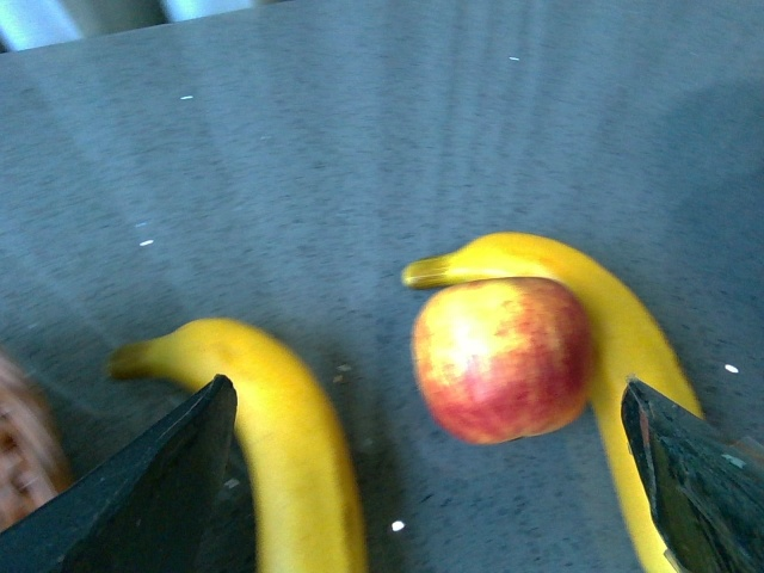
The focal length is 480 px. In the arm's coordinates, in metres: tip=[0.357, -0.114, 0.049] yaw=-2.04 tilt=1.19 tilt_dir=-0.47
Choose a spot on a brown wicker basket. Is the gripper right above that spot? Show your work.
Brown wicker basket: at (36, 474)
Where the gripper would land: (393, 527)
Error right in the picture ≈ -0.111 m
Error up in the picture ≈ -0.002 m
Picture right, in the arm's axes = (cos(yaw), sin(yaw)) = (cos(-2.04), sin(-2.04)) = (-0.452, -0.892)
Picture up, in the arm's axes = (-sin(yaw), cos(yaw)) = (0.892, -0.452)
Move = error right × picture right + error up × picture up = -0.111 × (-0.452, -0.892) + (-0.002) × (0.892, -0.452) = (0.048, 0.100) m
Goal = tip + move = (0.357, -0.114) + (0.048, 0.100) = (0.405, -0.014) m
Length of the move = √(0.048² + 0.100²) = 0.111 m
Lined up (within 0.02 m)? 0.111 ≥ 0.02, so no
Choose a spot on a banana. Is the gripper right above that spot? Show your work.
Banana: at (308, 512)
Where the gripper would land: (393, 527)
Error right in the picture ≈ -0.032 m
Error up in the picture ≈ -0.003 m
Picture right, in the arm's axes = (cos(yaw), sin(yaw)) = (cos(-2.04), sin(-2.04)) = (-0.452, -0.892)
Picture up, in the arm's axes = (-sin(yaw), cos(yaw)) = (0.892, -0.452)
Move = error right × picture right + error up × picture up = -0.032 × (-0.452, -0.892) + (-0.003) × (0.892, -0.452) = (0.012, 0.030) m
Goal = tip + move = (0.357, -0.114) + (0.012, 0.030) = (0.369, -0.084) m
Length of the move = √(0.012² + 0.030²) = 0.032 m
Lined up (within 0.02 m)? 0.032 ≥ 0.02, so no
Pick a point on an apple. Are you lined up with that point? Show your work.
Apple: at (503, 351)
Where the gripper would land: (393, 527)
Error right in the picture ≈ 0.036 m
Error up in the picture ≈ 0.043 m
Picture right, in the arm's axes = (cos(yaw), sin(yaw)) = (cos(-2.04), sin(-2.04)) = (-0.452, -0.892)
Picture up, in the arm's axes = (-sin(yaw), cos(yaw)) = (0.892, -0.452)
Move = error right × picture right + error up × picture up = 0.036 × (-0.452, -0.892) + 0.043 × (0.892, -0.452) = (0.022, -0.052) m
Goal = tip + move = (0.357, -0.114) + (0.022, -0.052) = (0.379, -0.166) m
Length of the move = √(0.022² + (-0.052)²) = 0.056 m
Lined up (within 0.02 m)? 0.056 ≥ 0.02, so no
